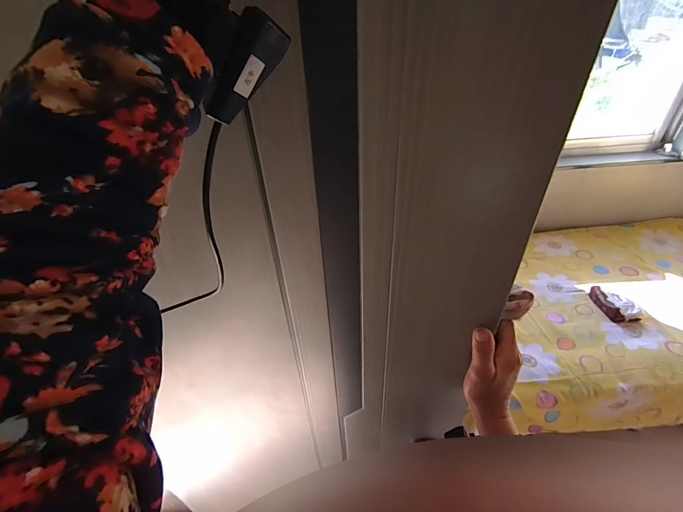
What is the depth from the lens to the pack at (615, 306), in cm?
131.4
